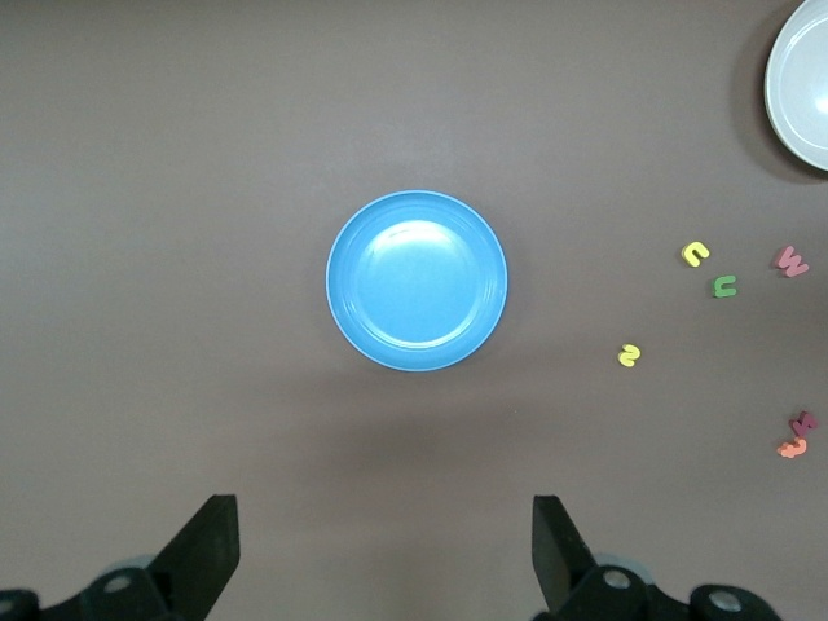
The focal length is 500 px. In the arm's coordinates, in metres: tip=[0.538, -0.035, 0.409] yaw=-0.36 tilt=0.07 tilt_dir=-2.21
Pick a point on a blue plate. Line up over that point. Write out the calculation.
Blue plate: pixel (415, 261)
Where the gripper would land: (416, 314)
Gap right in the picture ≈ 0.001 m
Gap up in the picture ≈ 0.058 m
Picture right, in the arm's axes = (cos(yaw), sin(yaw)) = (cos(-0.36), sin(-0.36)) = (0.936, -0.352)
Picture up, in the arm's axes = (-sin(yaw), cos(yaw)) = (0.352, 0.936)
Move = gap right * picture right + gap up * picture up = 0.001 * (0.936, -0.352) + 0.058 * (0.352, 0.936) = (0.021, 0.054) m
New position = tip + move = (0.538, -0.035) + (0.021, 0.054) = (0.559, 0.019) m
Distance to move = sqrt(0.021^2 + 0.054^2) = 0.058 m
Lined up to begin with (within 0.02 m)? 0.058 >= 0.02, so no
